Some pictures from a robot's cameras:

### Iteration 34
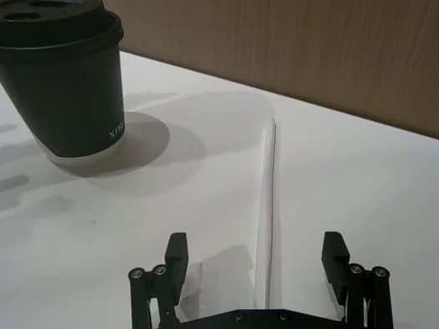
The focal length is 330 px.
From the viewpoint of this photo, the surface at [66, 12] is 202 mm away.

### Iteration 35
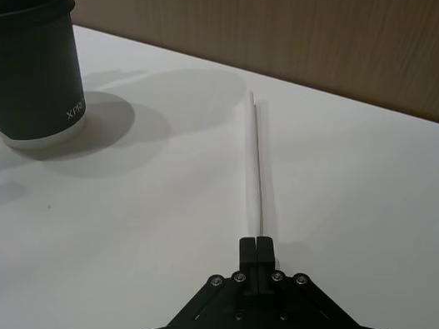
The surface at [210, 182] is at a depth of 215 mm.
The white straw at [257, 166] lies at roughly 224 mm from the camera.
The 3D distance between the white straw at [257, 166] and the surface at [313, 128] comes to 60 mm.

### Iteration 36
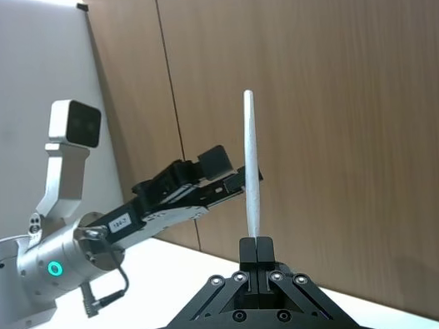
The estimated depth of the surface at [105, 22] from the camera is 821 mm.
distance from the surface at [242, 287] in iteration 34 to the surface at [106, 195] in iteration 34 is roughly 118 mm
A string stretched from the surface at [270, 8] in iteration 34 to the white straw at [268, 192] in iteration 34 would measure 173 mm.
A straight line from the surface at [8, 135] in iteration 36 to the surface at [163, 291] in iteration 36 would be 507 mm long.
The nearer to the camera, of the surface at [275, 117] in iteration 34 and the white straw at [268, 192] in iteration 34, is the white straw at [268, 192] in iteration 34.
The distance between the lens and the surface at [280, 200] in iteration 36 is 546 mm.
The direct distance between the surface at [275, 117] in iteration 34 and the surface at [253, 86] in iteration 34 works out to 66 mm.
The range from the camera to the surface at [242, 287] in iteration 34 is 193 mm.
